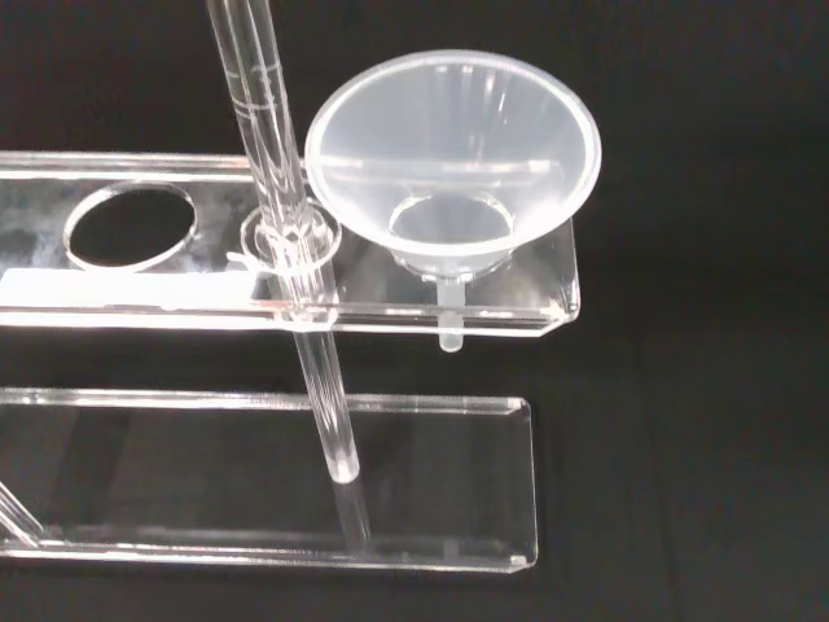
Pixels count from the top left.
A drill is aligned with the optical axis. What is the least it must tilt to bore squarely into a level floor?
39 deg
